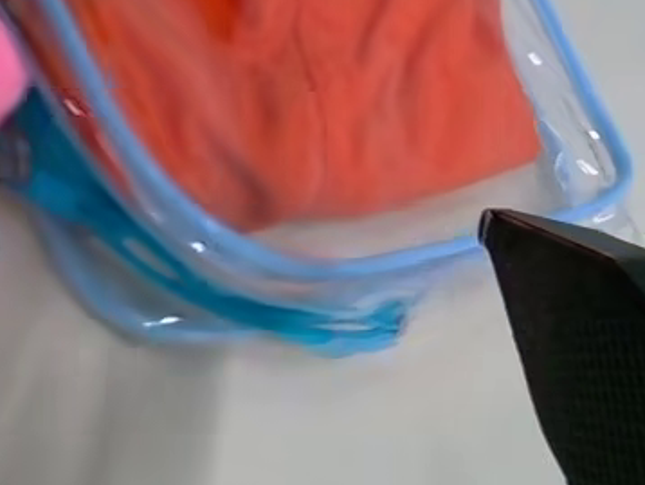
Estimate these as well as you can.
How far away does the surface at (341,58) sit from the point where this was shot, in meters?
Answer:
about 0.172 meters
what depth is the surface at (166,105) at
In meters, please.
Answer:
about 0.137 meters
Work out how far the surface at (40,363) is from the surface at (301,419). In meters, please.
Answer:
about 0.056 meters
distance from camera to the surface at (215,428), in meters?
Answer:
about 0.143 meters
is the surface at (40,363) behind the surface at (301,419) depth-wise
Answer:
no
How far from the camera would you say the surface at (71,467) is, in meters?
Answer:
about 0.123 meters
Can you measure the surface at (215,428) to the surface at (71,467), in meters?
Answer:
about 0.030 meters
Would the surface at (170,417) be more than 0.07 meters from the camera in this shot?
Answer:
yes
